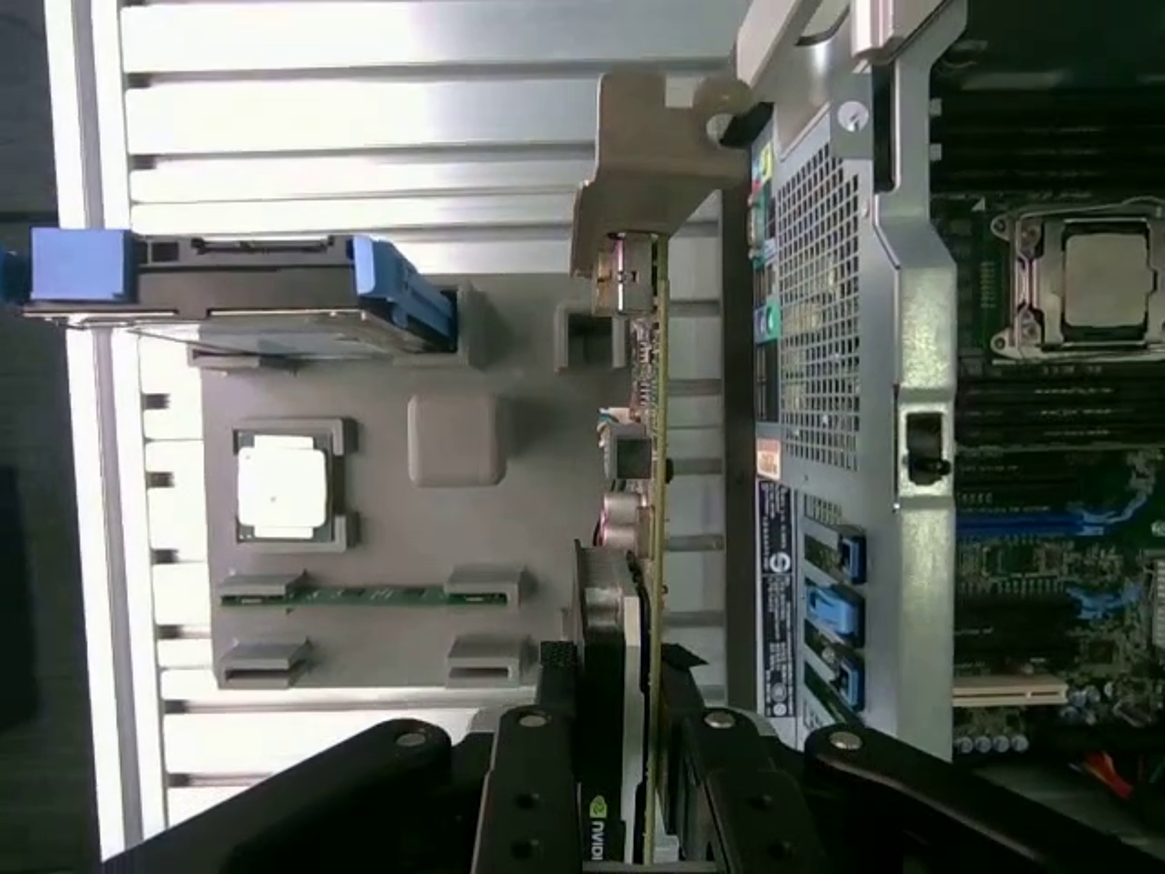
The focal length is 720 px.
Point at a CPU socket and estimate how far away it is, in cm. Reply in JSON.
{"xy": [1089, 263], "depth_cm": 33.5}
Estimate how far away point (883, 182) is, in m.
0.209
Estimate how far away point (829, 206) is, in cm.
24.7
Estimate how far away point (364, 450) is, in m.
0.358
